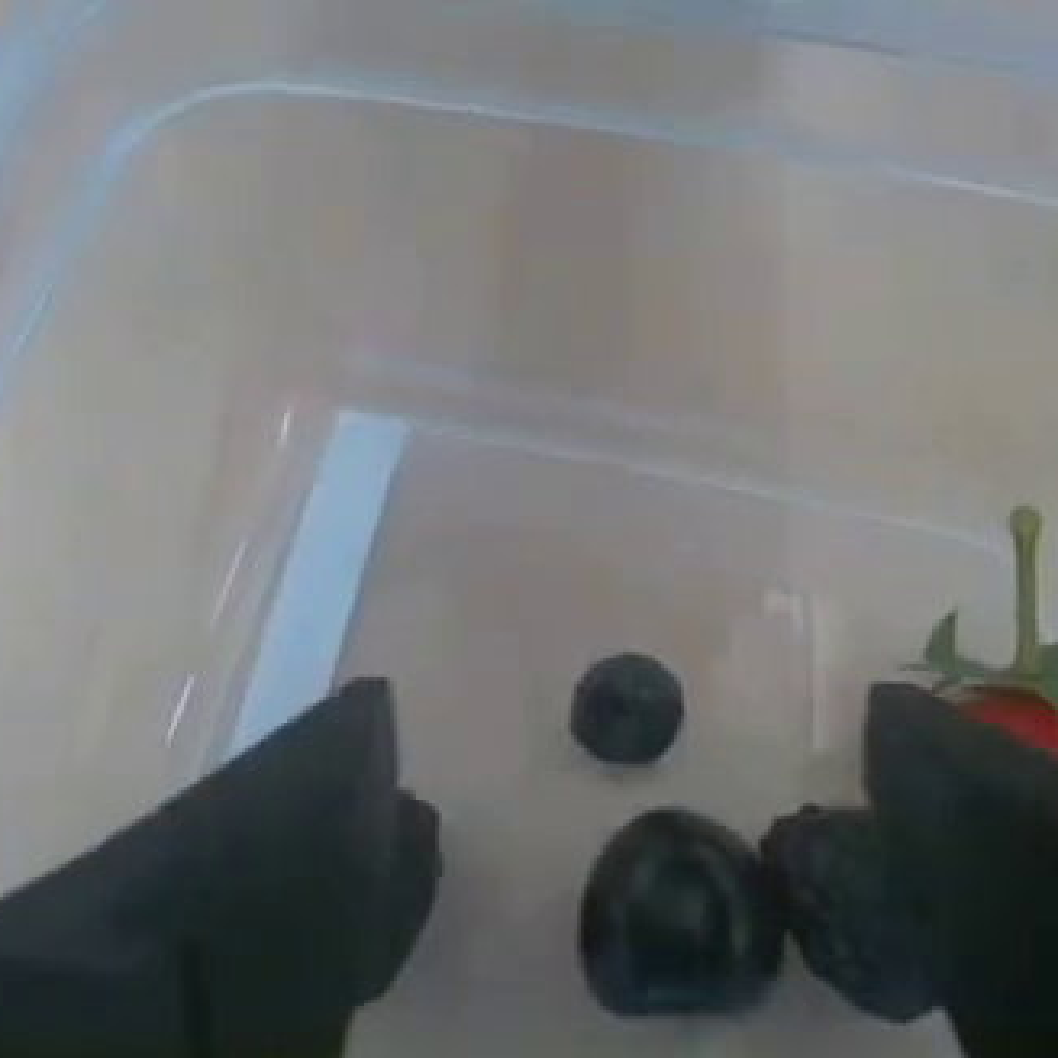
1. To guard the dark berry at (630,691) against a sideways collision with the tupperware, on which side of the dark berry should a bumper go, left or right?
left
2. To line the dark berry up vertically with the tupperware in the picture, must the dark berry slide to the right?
no
